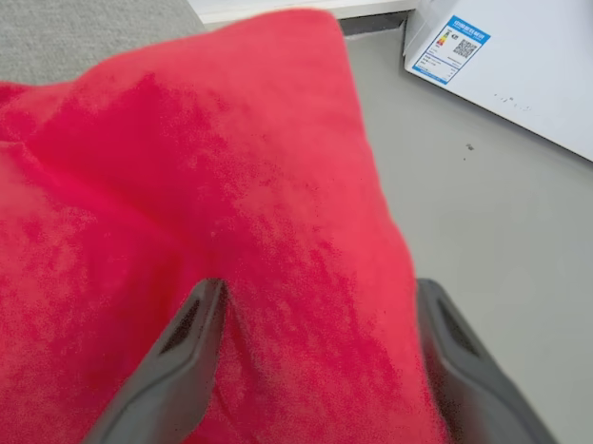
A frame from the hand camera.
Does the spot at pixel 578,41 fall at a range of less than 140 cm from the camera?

Yes.

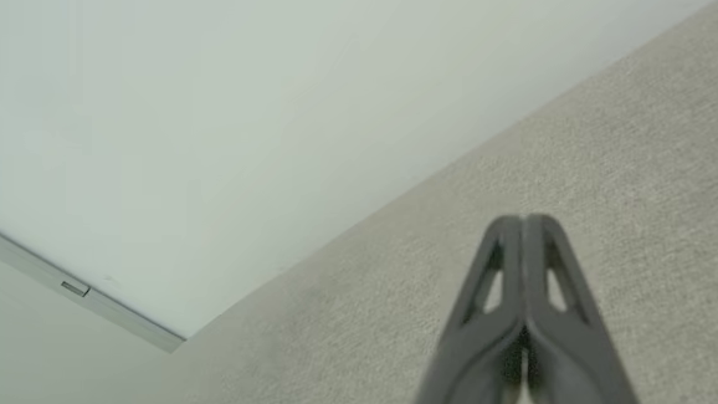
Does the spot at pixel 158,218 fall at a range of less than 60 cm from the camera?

No.

